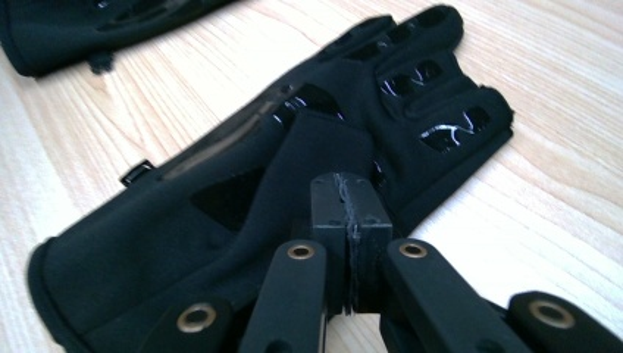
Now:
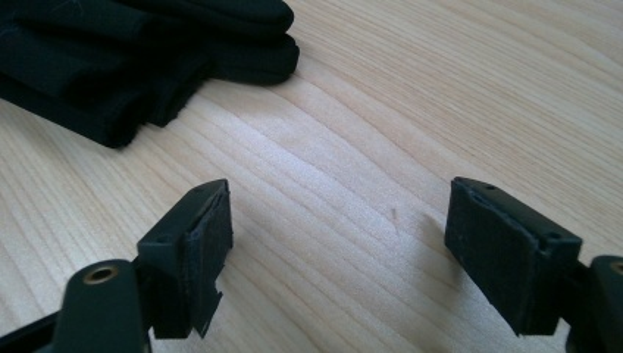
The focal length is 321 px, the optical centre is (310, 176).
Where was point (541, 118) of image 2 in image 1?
[588, 89]
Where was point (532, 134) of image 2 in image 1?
[577, 102]
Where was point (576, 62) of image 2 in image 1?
out of view
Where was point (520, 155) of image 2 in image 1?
[564, 117]
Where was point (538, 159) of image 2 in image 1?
[580, 121]
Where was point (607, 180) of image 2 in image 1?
out of view
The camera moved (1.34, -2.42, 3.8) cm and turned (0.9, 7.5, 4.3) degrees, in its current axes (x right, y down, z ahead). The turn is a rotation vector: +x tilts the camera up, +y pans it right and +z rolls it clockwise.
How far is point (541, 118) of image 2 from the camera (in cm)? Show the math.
Match in image 1: (588, 89)
Lens distortion: small
With the camera's turn undone = (588, 89) rotated by (-0.9, -7.5, -4.3) degrees = (515, 85)
Parallax in y = 85 - 118 = -33 px
Pixels from centre = 85 - 176 = -91 px
Depth = (focal length * move down - pixels from centre * move ahead) / parallax = (321 * (-2.42) - (-91) * 3.8) / (-33) = (-776.82 - (-345.8)) / (-33) = -431.02 / (-33) = 13.1 cm
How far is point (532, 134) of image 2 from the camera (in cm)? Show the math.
Match in image 1: (577, 102)
Lens distortion: small
With the camera's turn undone = (577, 102) rotated by (-0.9, -7.5, -4.3) degrees = (506, 97)
Parallax in y = 97 - 134 = -37 px
Pixels from centre = 97 - 176 = -79 px
Depth = (focal length * move down - pixels from centre * move ahead) / parallax = (321 * (-2.42) - (-79) * 3.8) / (-37) = (-776.82 - (-300.2)) / (-37) = -476.62 / (-37) = 12.9 cm
